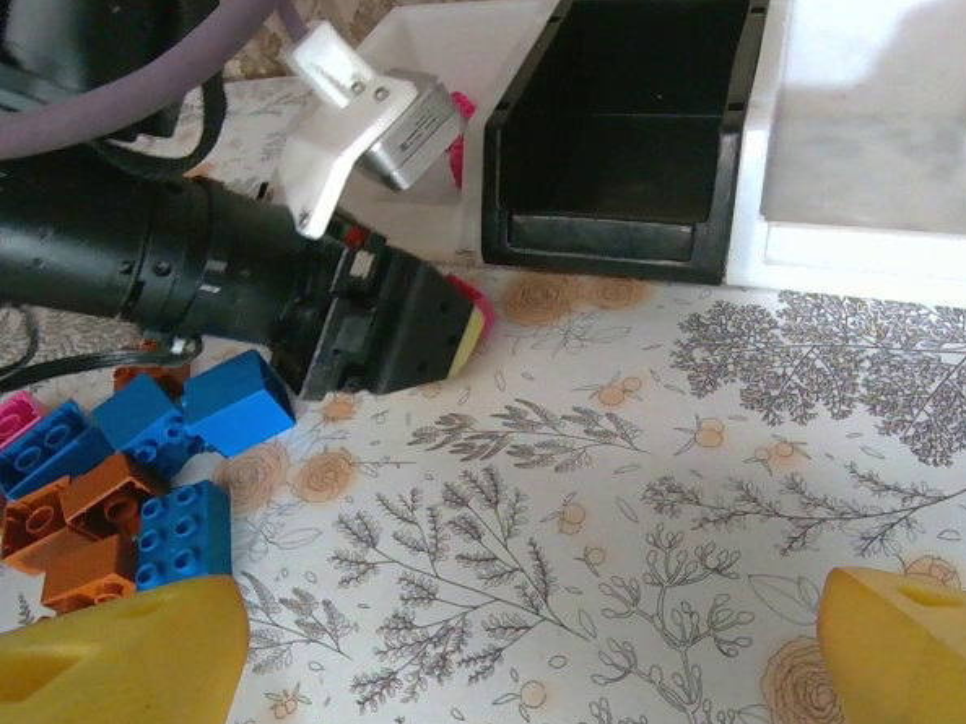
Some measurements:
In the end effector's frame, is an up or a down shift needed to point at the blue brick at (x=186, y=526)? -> down
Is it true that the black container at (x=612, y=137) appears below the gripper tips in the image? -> no
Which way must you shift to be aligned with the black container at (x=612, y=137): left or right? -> right
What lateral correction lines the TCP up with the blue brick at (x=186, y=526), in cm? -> left 14.7 cm
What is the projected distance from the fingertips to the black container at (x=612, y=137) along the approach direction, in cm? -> 36.3 cm
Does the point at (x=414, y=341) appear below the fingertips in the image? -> no
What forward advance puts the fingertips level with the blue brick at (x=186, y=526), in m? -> 0.149 m
